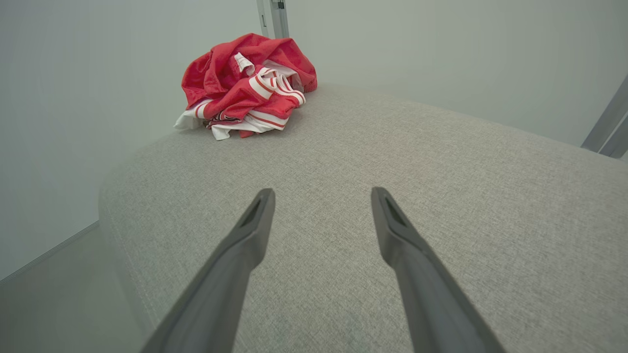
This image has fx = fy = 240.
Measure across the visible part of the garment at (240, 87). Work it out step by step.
Real size ≈ 19.3 cm
Opposite edges: (183, 79), (304, 96)
Size in pixels = √((304 − 183)² + (96 − 79)²) = 122 px
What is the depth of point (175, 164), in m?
0.335
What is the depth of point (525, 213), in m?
0.209
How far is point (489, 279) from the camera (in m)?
0.170
